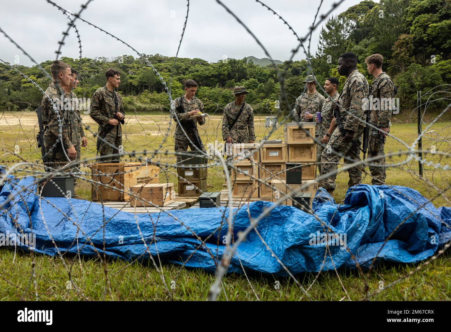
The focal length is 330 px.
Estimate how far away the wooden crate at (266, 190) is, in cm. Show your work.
Edge pixels: (265, 180), (265, 198)
Real span ≈ 32.9 cm
Span in the image = 198 − 180 = 18 px
Distance from the camera = focal length × real span / span in the image = 330 × 32.9 / 18 = 603.2 cm
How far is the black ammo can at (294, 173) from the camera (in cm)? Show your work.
Edge pixels: (293, 163), (293, 183)
Real span ≈ 32.2 cm
Span in the image = 183 − 163 = 20 px
Distance from the camera = focal length × real span / span in the image = 330 × 32.2 / 20 = 531.3 cm
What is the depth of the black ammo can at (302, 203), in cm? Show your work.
Edge pixels: (307, 192), (307, 212)
Real span ≈ 26.3 cm
Span in the image = 212 − 192 = 20 px
Distance from the camera = focal length × real span / span in the image = 330 × 26.3 / 20 = 433.9 cm
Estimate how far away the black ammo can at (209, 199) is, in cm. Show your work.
Edge pixels: (198, 199), (220, 199)
Real span ≈ 31.2 cm
Span in the image = 220 − 198 = 22 px
Distance from the camera = focal length × real span / span in the image = 330 × 31.2 / 22 = 468.0 cm
